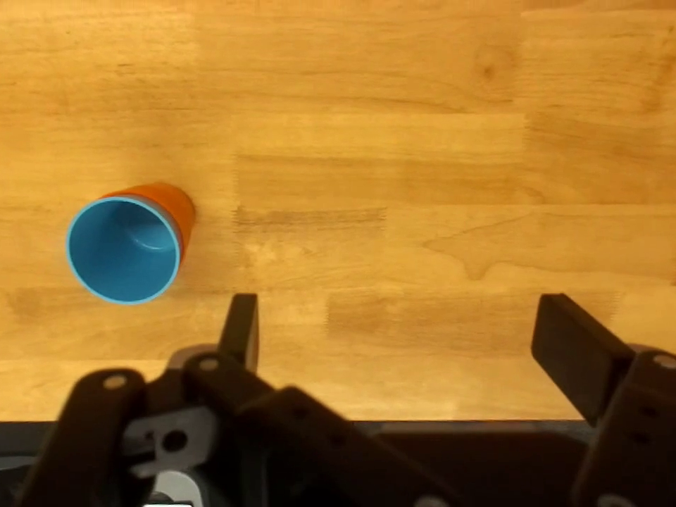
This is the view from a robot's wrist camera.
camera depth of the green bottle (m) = Not visible.
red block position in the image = No red block in this image.
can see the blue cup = 1.
